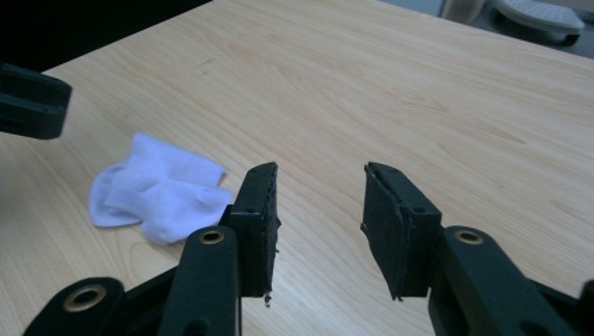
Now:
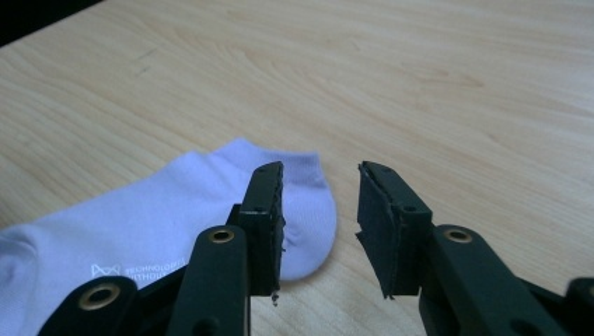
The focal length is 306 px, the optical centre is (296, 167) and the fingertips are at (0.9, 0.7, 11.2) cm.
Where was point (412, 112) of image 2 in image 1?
[390, 124]
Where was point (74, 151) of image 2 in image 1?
[156, 124]
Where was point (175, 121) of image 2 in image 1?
[224, 111]
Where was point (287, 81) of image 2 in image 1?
[306, 93]
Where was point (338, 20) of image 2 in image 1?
[352, 49]
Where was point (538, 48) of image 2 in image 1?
[499, 88]
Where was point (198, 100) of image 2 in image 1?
[241, 99]
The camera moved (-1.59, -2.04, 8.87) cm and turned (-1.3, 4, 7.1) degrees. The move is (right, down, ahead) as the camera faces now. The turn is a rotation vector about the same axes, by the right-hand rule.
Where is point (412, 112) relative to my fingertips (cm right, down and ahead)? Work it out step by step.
Same point in image 1: (390, 124)
Lens distortion: small
Corrected for the turn = (390, 124) rotated by (1.3, -4, -7.1) degrees = (361, 108)
Parallax in x = 361 - 412 = -51 px
Pixels from centre = 361 - 296 = 65 px
Depth = (focal length · move right - pixels from centre · move ahead) / parallax = (306 · (-1.59) - 65 · 8.87) / (-51) = (-486.54 - 576.55) / (-51) = -1063.09 / (-51) = 20.8 cm
Right of the camera = (x - centre x) · depth / focal length = (412 - 296) · 20.8 / 306 = 7.9 cm
Down from the camera = (y - centre y) · depth / focal length = (112 - 167) · 20.8 / 306 = -3.7 cm
From the fingertips = (right, down, depth) - fingertips = (7.9, -3.7, 20.8) - (0.9, 0.7, 11.2) = (7.0, -4.4, 9.6) cm
Between the fingers? no
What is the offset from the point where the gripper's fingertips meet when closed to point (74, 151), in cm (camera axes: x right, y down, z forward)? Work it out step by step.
Same point in image 1: (156, 124)
Lens distortion: small
Corrected for the turn = (156, 124) rotated by (1.3, -4, -7.1) degrees = (124, 135)
Parallax in x = 124 - 74 = 50 px
Pixels from centre = 124 - 296 = -172 px
Depth = (focal length · move right - pixels from centre · move ahead) / parallax = (306 · (-1.59) - (-172) · 8.87) / 50 = (-486.54 - (-1525.64)) / 50 = 1039.1 / 50 = 20.8 cm
Right of the camera = (x - centre x) · depth / focal length = (74 - 296) · 20.8 / 306 = -15.1 cm
Down from the camera = (y - centre y) · depth / focal length = (151 - 167) · 20.8 / 306 = -1.1 cm
From the fingertips = (right, down, depth) - fingertips = (-15.1, -1.1, 20.8) - (0.9, 0.7, 11.2) = (-16.0, -1.8, 9.6) cm
Between the fingers? no
